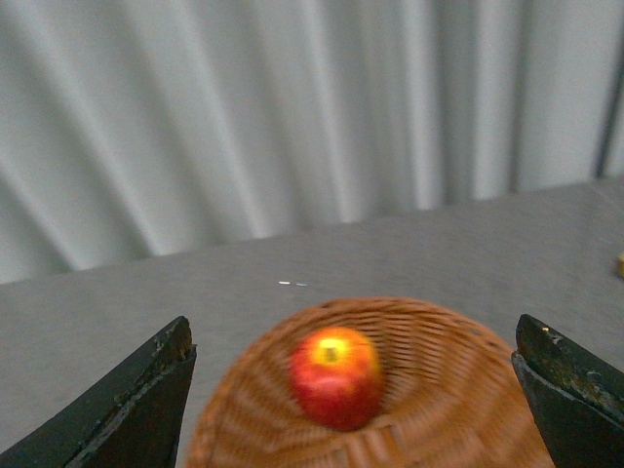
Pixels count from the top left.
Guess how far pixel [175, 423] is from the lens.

9.1 centimeters.

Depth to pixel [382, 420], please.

29.9 centimeters.

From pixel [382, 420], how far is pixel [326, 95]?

35.3 centimeters.

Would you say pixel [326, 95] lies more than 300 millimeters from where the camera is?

Yes.

